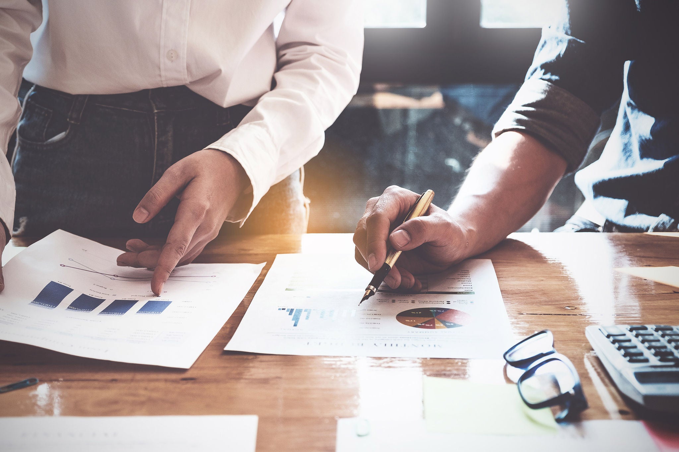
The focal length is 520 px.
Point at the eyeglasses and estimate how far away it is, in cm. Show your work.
Location: (546, 376)
Endpoints: (521, 341), (576, 416)
Size in the image = √((576 − 521)² + (416 − 341)²) = 93 px
Real size ≈ 6.3 cm
Depth = focal length × real size / size in the image = 520 × 6.3 / 93 = 35.2 cm
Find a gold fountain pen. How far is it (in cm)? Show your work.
Location: (392, 252)
Endpoints: (360, 305), (430, 190)
Size in the image = √((430 − 360)² + (305 − 190)²) = 135 px
Real size ≈ 12.6 cm
Depth = focal length × real size / size in the image = 520 × 12.6 / 135 = 48.5 cm
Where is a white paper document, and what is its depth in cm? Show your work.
Location: (382, 319)
Endpoints: (247, 311), (506, 315)
Size in the image = √((506 − 247)² + (315 − 311)²) = 259 px
Real size ≈ 22.3 cm
Depth = focal length × real size / size in the image = 520 × 22.3 / 259 = 44.8 cm
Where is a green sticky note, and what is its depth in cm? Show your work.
Location: (481, 409)
Endpoints: (425, 400), (555, 423)
Size in the image = √((555 − 425)² + (423 − 400)²) = 132 px
Real size ≈ 8.4 cm
Depth = focal length × real size / size in the image = 520 × 8.4 / 132 = 33.1 cm
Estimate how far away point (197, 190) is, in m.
0.513
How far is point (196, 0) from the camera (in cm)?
61.5
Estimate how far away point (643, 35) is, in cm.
67.7
